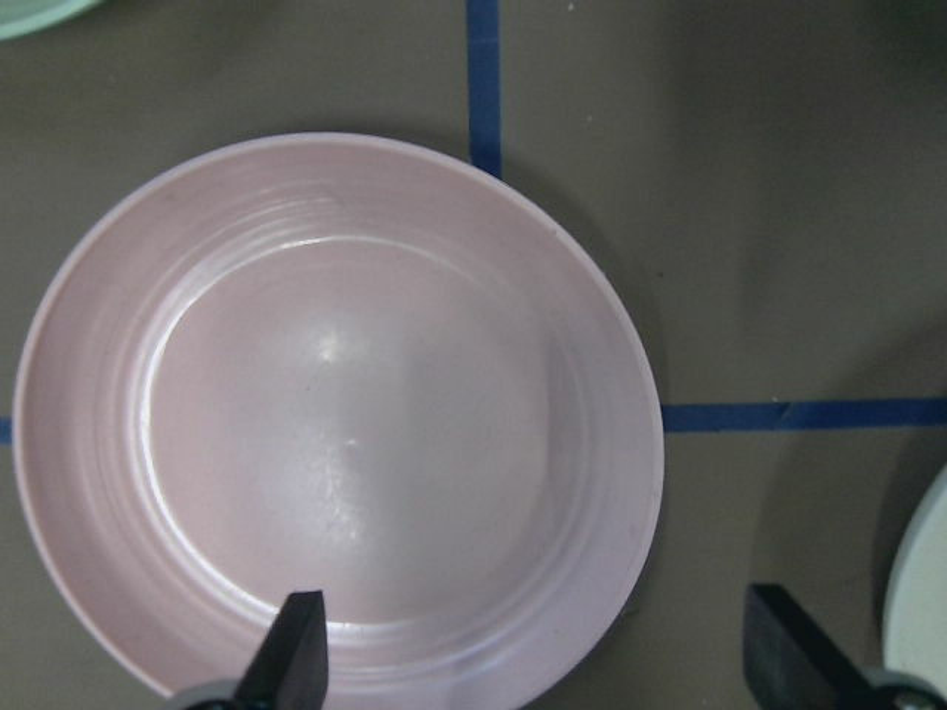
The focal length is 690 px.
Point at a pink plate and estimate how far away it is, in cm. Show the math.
Location: (327, 366)
Opposite edges: (17, 422), (659, 422)
Apparent span = 659 - 17 = 642 px
True span ≈ 21.3 cm
Distance = focal length · true span / apparent span = 690 · 21.3 / 642 = 22.9 cm
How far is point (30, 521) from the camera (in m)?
0.233
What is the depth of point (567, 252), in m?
0.216
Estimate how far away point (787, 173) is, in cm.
21.7
